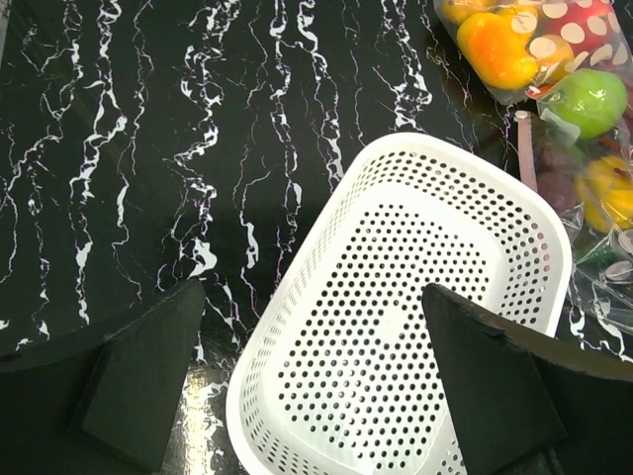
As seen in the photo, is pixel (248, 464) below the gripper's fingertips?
Yes.
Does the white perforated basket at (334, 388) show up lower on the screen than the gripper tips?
Yes.
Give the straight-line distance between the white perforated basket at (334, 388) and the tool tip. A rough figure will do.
Distance is 28 cm.
